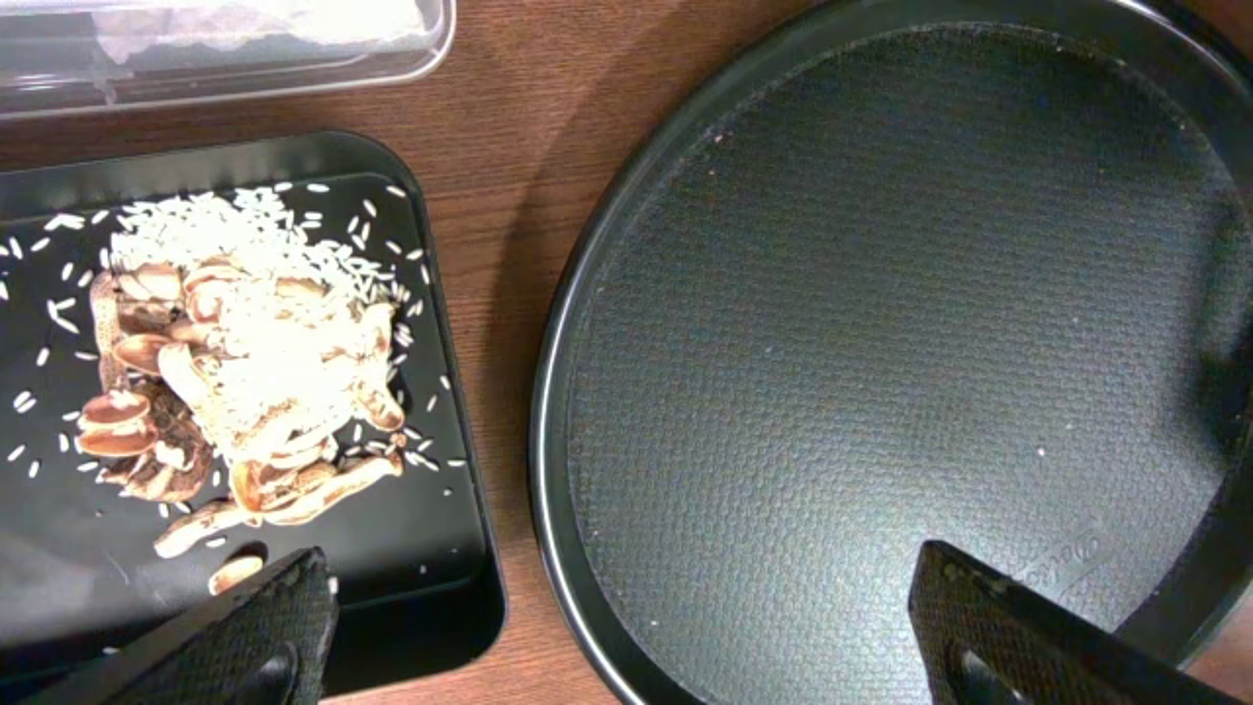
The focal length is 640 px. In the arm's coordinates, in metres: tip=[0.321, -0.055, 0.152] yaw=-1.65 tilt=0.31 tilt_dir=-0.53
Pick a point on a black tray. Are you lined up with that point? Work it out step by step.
Black tray: pixel (92, 590)
Where the gripper would land: (569, 371)
Gap right in the picture ≈ -0.180 m
Gap up in the picture ≈ -0.084 m
Picture right, in the arm's axes = (cos(yaw), sin(yaw)) = (cos(-1.65), sin(-1.65)) = (-0.079, -0.997)
Picture up, in the arm's axes = (-sin(yaw), cos(yaw)) = (0.997, -0.079)
Move = gap right × picture right + gap up × picture up = -0.180 × (-0.079, -0.997) + (-0.084) × (0.997, -0.079) = (-0.070, 0.186) m
Goal = tip + move = (0.321, -0.055) + (-0.070, 0.186) = (0.251, 0.131) m
Length of the move = √((-0.070)² + 0.186²) = 0.199 m
Lined up (within 0.02 m)? 0.199 ≥ 0.02, so no
